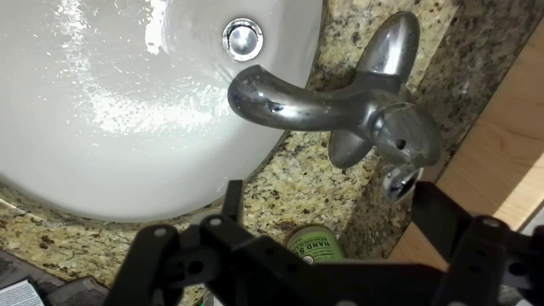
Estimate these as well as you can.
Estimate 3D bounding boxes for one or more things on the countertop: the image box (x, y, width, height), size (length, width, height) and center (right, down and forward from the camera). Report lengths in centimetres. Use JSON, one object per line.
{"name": "metal faucet", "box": [227, 12, 215, 188], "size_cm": [16.2, 13.7, 15.3], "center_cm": [7.2, -3.6, 22.0]}

